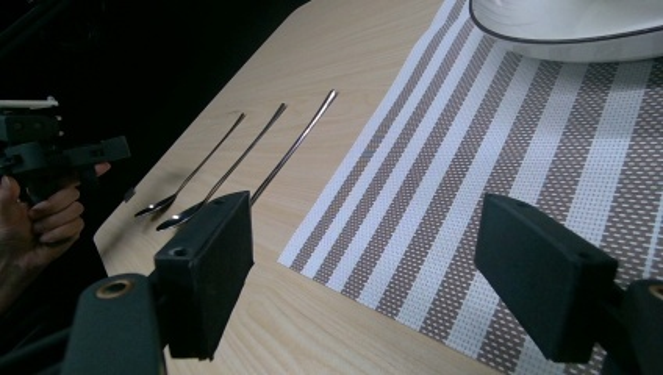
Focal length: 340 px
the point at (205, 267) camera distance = 2.7 inches.
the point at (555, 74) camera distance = 6.5 inches.
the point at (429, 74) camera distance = 9.4 inches.
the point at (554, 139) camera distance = 5.6 inches.
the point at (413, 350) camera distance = 4.9 inches.
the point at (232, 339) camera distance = 7.4 inches.
